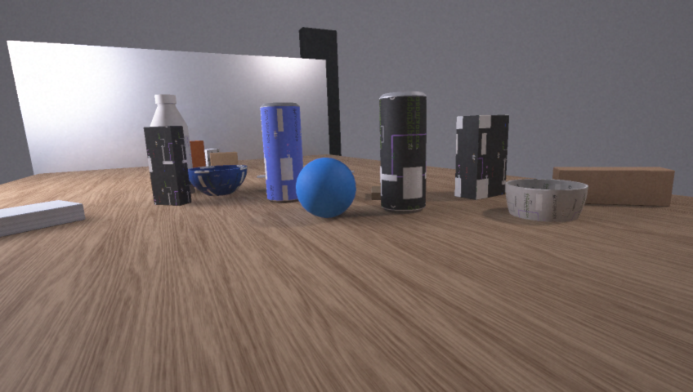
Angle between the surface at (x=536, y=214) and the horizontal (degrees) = 75
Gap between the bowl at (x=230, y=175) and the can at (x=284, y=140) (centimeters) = 6.9
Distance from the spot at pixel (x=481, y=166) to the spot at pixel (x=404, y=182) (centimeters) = 12.9
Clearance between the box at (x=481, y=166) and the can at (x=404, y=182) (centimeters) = 7.8
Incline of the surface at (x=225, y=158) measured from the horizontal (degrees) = 89
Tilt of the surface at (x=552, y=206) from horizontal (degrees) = 81
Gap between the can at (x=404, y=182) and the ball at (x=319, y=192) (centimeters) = 3.4
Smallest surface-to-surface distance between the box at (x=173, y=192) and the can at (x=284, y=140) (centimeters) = 11.1
